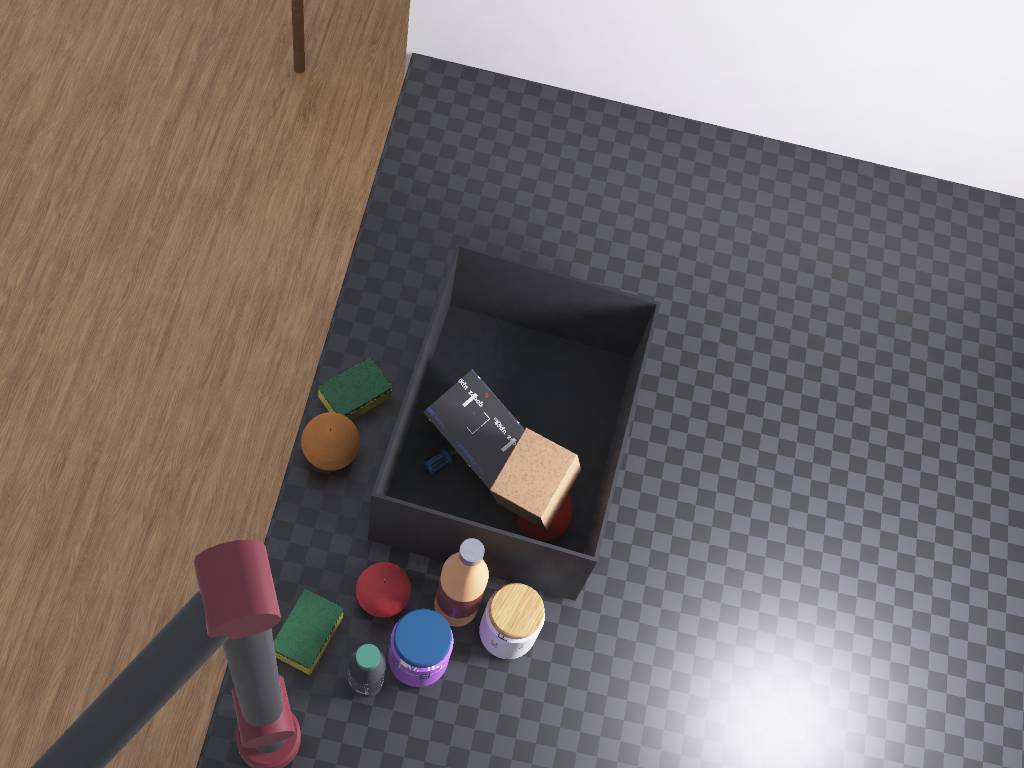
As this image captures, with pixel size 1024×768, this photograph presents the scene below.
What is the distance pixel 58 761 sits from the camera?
113.6cm

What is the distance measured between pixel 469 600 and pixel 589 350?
0.49 m

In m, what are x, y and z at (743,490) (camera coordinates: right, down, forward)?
(0.340, 0.156, 1.931)

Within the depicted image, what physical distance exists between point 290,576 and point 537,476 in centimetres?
37.1

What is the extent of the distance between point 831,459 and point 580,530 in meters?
0.41

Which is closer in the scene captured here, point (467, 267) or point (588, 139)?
point (467, 267)

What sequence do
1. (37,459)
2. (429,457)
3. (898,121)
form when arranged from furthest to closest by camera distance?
1. (37,459)
2. (898,121)
3. (429,457)

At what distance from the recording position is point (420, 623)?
1674mm

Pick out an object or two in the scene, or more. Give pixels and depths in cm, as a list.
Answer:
- box (536, 478): 171.3 cm

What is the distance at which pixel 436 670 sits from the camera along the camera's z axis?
1.68 metres

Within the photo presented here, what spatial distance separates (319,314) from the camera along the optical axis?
118.66 inches

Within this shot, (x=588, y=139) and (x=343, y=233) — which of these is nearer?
(x=588, y=139)

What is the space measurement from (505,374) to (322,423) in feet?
0.98

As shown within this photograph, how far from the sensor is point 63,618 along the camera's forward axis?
103.93 inches

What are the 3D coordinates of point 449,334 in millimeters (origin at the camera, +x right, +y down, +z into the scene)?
(-94, -75, 1982)

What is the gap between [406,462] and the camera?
1882 mm

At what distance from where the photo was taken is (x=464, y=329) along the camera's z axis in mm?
1989

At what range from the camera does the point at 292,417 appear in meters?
2.89
